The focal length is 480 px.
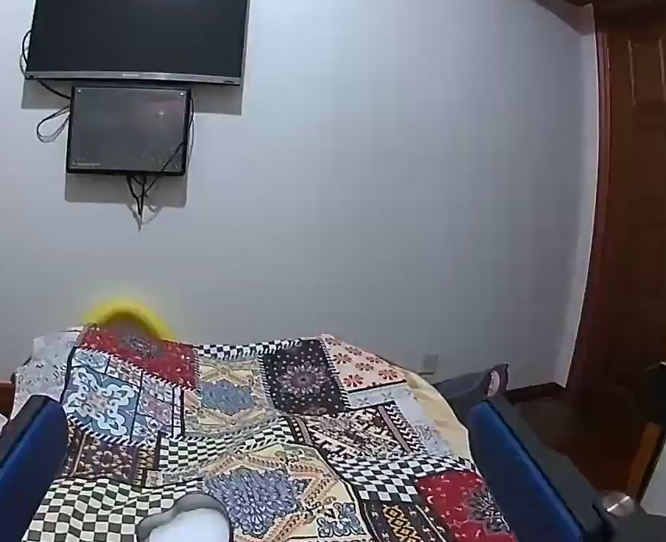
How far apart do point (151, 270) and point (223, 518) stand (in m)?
1.249

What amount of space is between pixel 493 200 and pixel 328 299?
2.772 feet

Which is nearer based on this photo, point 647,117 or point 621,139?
point 647,117

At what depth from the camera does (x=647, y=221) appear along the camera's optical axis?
1.804 m

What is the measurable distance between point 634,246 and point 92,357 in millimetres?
2148

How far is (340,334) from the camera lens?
6.067ft

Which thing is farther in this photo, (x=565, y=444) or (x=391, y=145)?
(x=565, y=444)

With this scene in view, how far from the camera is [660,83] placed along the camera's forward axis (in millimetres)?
1652

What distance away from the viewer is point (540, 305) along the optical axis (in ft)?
7.222

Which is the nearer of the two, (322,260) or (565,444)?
(322,260)

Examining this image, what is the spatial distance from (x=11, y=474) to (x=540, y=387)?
102.48 inches

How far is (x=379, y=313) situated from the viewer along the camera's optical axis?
1.891 meters

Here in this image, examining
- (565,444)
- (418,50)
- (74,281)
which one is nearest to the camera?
(74,281)

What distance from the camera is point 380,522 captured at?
0.475 metres

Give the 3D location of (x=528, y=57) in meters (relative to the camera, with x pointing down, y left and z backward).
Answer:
(-0.970, -0.936, -1.940)

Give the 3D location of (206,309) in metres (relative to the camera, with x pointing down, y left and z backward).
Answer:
(0.138, 0.445, -1.645)

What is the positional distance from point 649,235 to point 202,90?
193.1 cm

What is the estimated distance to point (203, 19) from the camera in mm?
1392

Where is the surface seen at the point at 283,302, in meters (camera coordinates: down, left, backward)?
(0.113, 0.181, -1.740)

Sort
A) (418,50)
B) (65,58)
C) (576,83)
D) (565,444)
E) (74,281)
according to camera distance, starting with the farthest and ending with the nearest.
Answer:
(576,83), (565,444), (418,50), (74,281), (65,58)

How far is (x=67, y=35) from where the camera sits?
4.071 feet

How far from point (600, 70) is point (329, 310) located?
1789mm

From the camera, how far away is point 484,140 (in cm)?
191.9
